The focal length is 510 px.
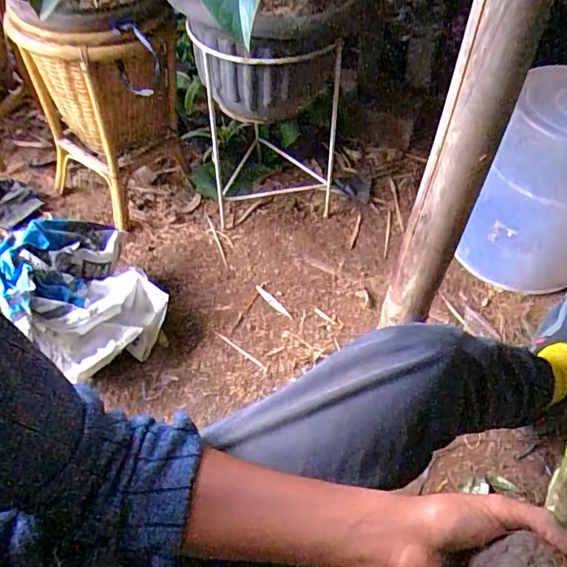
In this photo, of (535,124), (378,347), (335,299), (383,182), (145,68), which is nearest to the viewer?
(378,347)

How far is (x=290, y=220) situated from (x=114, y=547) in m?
0.882

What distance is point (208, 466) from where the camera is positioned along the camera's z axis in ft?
1.332

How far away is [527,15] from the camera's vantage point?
14.66 inches

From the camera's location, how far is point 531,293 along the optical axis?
1.039m

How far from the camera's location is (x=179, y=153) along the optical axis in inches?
50.53

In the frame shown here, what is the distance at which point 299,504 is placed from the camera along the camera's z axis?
375 mm

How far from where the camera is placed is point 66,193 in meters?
1.293

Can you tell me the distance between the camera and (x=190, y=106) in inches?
55.28

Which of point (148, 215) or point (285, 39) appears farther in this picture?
point (148, 215)

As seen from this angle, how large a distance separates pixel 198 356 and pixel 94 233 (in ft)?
1.020

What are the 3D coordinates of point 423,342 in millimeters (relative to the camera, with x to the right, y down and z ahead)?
(130, 55, 462)

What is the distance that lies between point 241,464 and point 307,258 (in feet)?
2.410

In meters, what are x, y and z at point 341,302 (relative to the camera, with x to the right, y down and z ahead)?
(0.119, 0.040, 1.035)

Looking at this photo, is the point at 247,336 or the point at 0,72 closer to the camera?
the point at 247,336

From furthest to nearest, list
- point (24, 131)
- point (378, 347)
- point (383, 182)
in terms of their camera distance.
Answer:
1. point (24, 131)
2. point (383, 182)
3. point (378, 347)

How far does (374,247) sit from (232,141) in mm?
443

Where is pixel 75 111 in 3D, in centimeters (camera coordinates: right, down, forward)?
(-41.2, -34.2, 102.8)

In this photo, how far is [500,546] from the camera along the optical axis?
337mm

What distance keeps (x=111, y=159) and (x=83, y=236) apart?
0.195 metres

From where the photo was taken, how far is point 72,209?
125.1 cm

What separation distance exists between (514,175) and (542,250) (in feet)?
0.593

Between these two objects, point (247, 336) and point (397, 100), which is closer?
point (247, 336)
